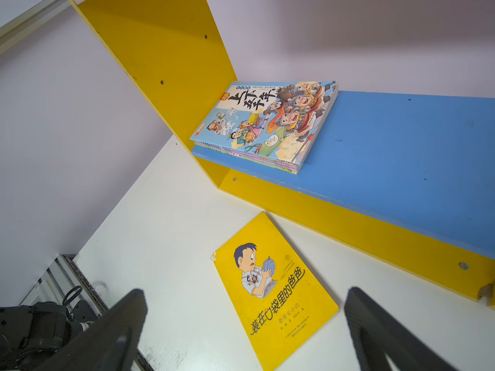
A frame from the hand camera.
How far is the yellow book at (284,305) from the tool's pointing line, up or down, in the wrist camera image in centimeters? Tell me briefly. 24.0cm down in the tool frame.
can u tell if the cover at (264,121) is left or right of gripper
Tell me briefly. Right, no doubt.
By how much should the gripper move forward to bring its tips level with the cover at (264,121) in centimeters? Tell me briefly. 31.2cm along the approach axis.
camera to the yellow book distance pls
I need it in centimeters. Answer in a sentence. I'd say 34.8cm.
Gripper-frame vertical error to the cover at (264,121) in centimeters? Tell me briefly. 1.3cm up relative to the gripper axis.
